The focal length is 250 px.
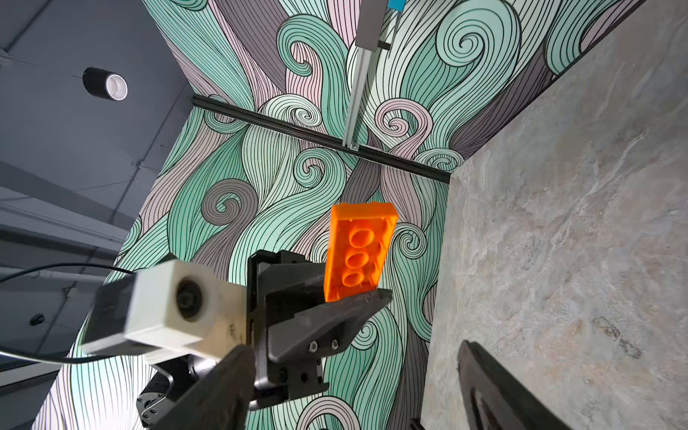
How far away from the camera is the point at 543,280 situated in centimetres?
38.1

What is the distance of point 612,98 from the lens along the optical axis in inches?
13.31

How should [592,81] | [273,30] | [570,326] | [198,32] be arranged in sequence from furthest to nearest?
[198,32] > [273,30] > [592,81] > [570,326]

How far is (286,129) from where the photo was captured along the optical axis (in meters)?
0.891

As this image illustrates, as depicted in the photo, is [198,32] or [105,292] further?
[198,32]

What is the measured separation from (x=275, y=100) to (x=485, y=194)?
660mm

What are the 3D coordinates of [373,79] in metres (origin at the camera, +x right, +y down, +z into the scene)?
(0.075, -0.315, 0.621)

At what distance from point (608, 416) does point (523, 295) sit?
168 mm

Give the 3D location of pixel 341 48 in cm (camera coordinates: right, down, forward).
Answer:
(-0.5, -34.9, 56.2)

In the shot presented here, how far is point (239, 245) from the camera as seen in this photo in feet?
2.613

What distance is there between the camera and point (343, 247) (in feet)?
0.449

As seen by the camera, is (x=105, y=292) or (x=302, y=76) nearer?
(x=105, y=292)

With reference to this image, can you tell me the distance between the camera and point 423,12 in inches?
18.08

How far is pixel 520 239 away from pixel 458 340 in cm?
27.7

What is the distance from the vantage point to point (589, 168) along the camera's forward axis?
0.347m

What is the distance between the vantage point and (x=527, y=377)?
0.371 m

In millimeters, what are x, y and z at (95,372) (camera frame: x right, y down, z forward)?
(-674, 399, 700)

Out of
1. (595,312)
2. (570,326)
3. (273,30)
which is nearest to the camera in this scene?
(595,312)

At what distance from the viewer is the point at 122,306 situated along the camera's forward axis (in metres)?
0.122

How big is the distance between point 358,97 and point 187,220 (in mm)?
633

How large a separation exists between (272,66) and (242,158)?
0.324 meters

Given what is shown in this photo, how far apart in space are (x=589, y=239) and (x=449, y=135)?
0.468 meters

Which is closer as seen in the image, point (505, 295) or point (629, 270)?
point (629, 270)
